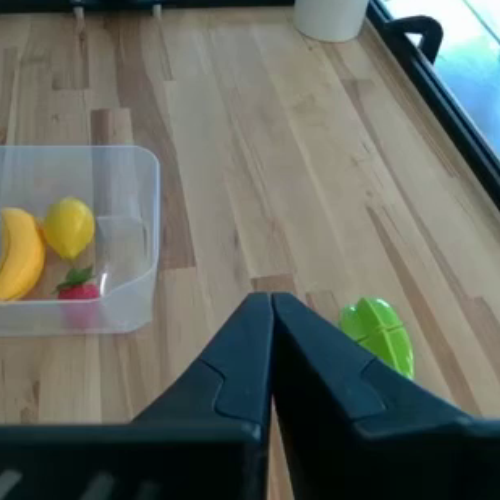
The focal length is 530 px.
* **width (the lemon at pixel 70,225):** 4.6 cm
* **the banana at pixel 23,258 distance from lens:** 42.5 cm
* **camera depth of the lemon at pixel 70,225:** 44.2 cm
